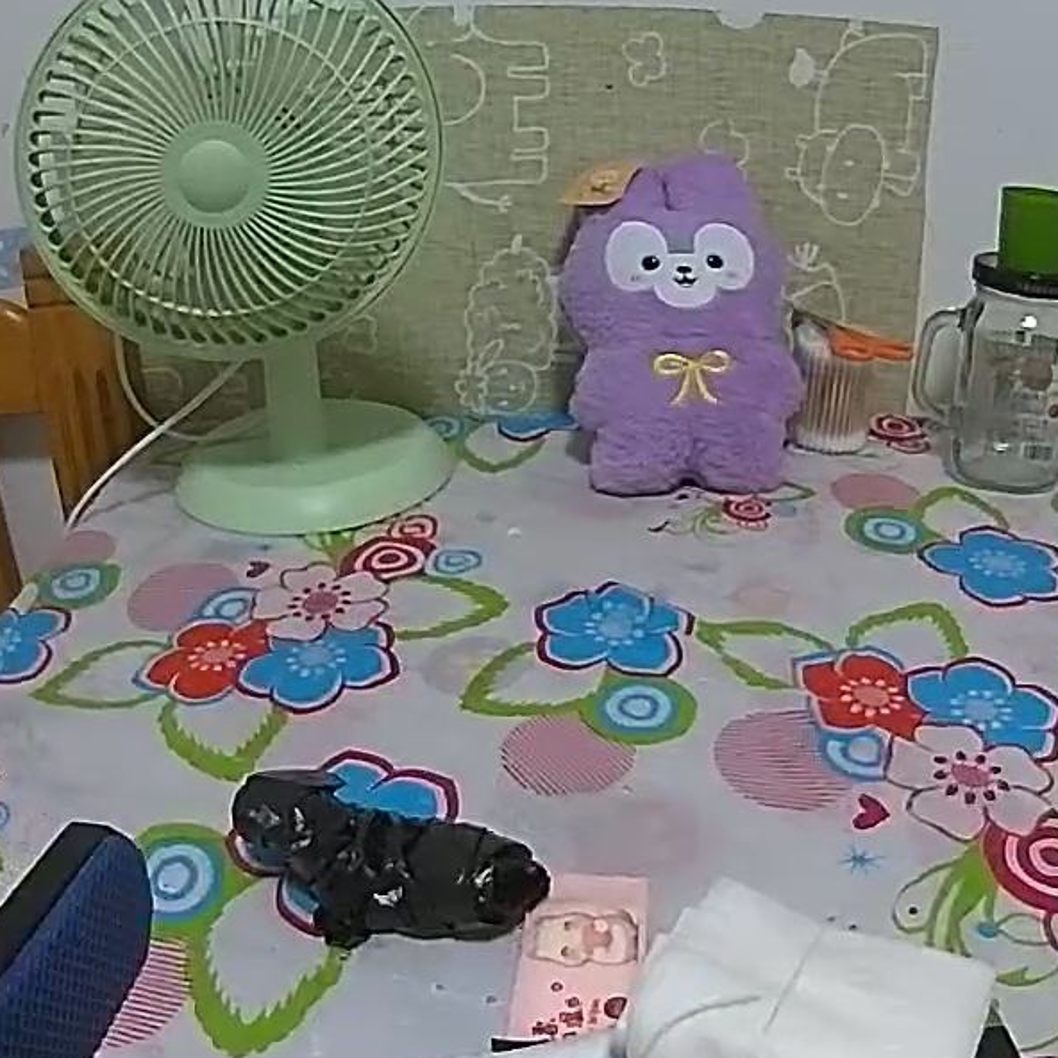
> The arm must reach the cotton swab jar, starting from the green desk fan; which direction across the image is that, left or right?
right
> Dragging the mouse pointer from the cotton swab jar to the green desk fan in this image, which way would it move, right or left?
left
